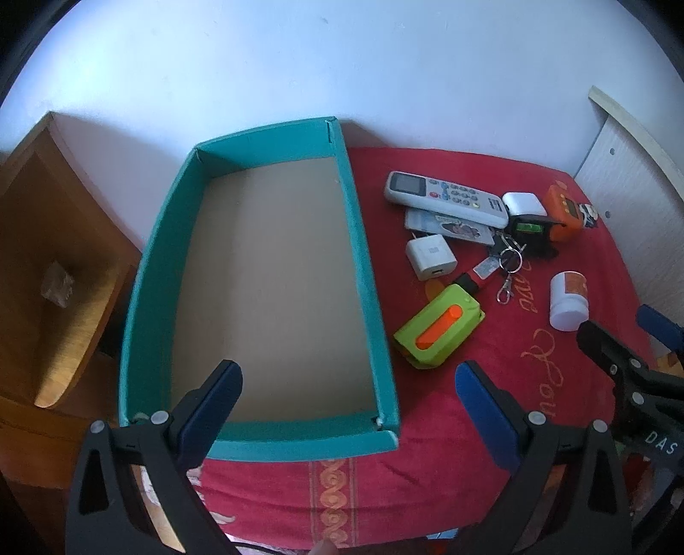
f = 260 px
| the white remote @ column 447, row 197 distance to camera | 23.0 cm |
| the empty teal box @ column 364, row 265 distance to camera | 16.2 cm |
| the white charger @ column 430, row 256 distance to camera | 20.0 cm |
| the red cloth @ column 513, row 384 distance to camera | 15.9 cm |
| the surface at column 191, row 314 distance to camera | 20.8 cm |
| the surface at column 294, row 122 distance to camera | 26.8 cm |
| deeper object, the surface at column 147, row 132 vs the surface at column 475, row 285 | the surface at column 147, row 132 |
